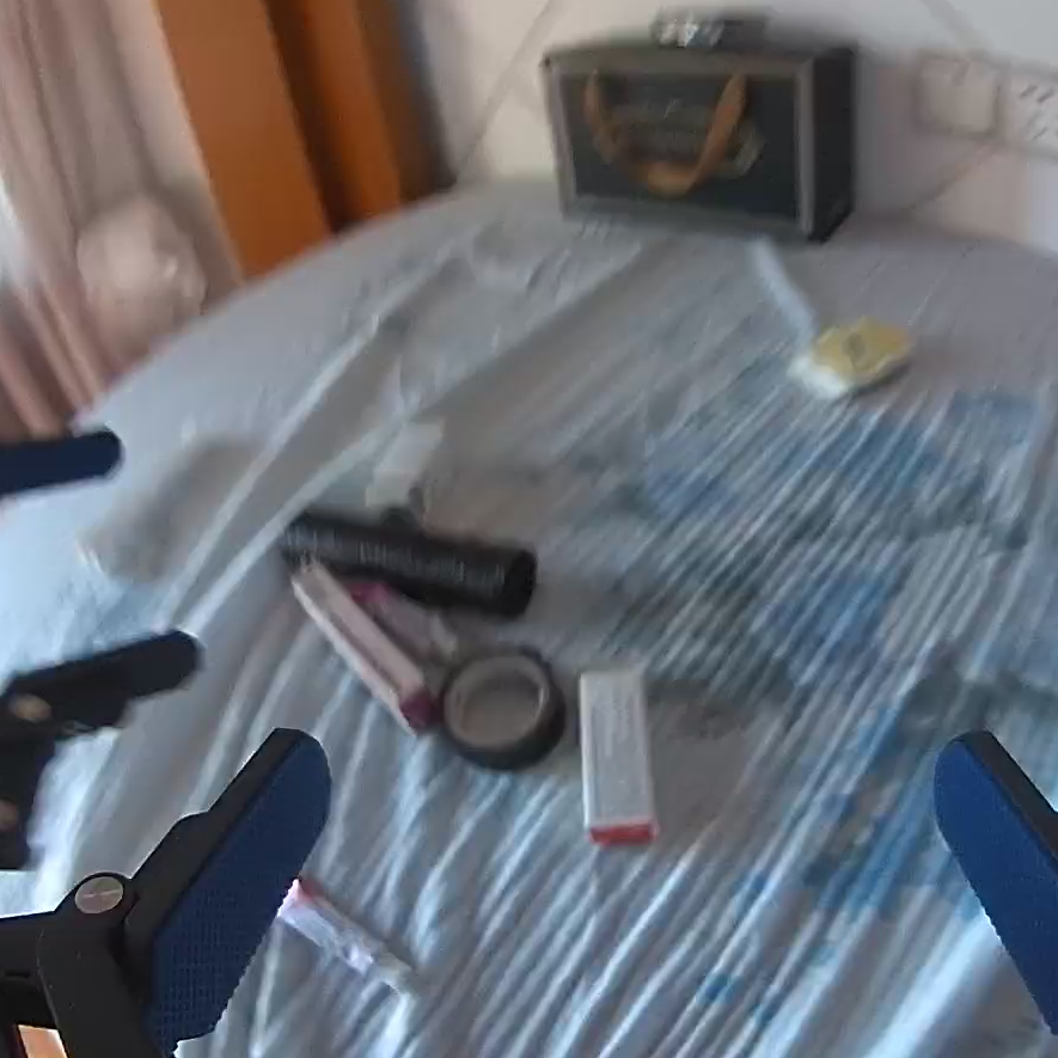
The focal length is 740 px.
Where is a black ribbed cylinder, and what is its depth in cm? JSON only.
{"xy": [410, 560], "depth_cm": 35.0}
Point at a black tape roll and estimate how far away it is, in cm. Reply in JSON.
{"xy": [506, 709], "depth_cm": 30.9}
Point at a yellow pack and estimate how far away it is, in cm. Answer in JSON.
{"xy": [858, 356], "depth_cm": 44.8}
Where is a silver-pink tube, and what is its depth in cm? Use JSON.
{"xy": [368, 649], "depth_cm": 31.6}
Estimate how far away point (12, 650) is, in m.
0.367
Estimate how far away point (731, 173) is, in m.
0.591
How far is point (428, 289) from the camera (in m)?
0.623
